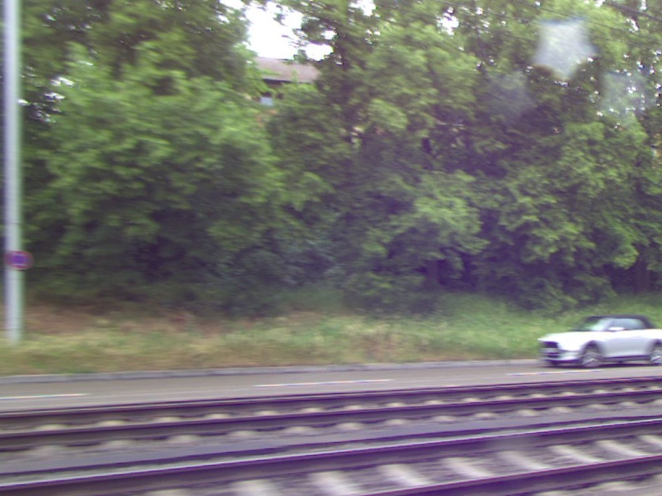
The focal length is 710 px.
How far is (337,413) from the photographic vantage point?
351 inches

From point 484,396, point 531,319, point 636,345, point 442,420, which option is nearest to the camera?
point 442,420

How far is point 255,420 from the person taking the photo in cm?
858

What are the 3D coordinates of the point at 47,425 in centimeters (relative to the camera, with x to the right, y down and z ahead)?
(-287, 177, 785)

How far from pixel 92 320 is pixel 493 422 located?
1349 cm

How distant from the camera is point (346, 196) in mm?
22164

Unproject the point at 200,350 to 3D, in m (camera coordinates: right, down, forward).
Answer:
(-3.02, 2.37, 17.63)

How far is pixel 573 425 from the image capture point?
7.35 meters

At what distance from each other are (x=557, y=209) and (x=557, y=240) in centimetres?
134

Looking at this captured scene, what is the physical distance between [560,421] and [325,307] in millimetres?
13964

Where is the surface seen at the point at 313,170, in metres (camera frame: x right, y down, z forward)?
(-0.41, -2.09, 20.76)

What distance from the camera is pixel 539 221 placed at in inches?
938

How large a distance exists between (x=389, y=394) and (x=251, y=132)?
9107 millimetres

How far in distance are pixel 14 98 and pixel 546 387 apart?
13.3 metres

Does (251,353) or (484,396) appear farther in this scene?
(251,353)

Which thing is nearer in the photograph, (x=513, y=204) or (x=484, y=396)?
(x=484, y=396)

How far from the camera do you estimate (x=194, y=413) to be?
9.67m

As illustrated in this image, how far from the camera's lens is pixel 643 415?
8.74 meters

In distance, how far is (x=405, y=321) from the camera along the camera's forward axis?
68.8 ft

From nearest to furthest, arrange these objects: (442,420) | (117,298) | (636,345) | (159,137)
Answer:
(442,420) < (159,137) < (636,345) < (117,298)

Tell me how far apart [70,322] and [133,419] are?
38.2 feet

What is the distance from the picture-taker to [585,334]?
60.3 feet

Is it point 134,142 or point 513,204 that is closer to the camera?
point 134,142
